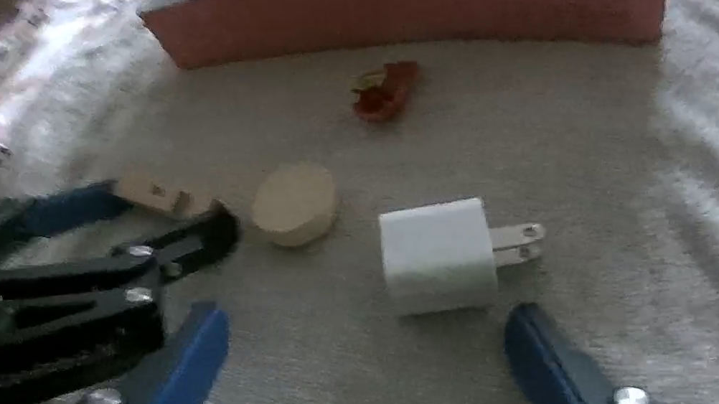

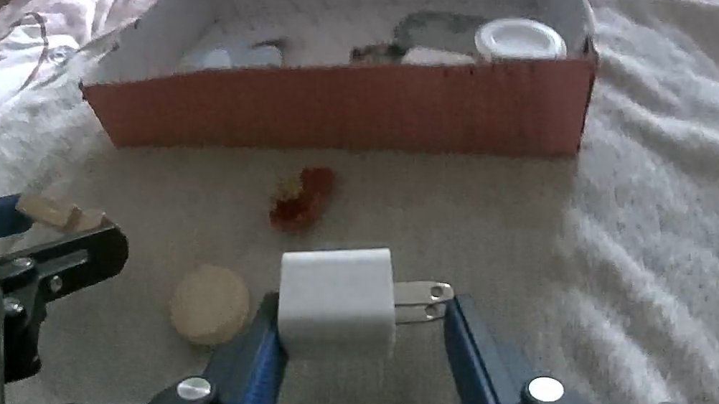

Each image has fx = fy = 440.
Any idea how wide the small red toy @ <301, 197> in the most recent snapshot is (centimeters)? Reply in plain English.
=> Roughly 2.0 centimetres.
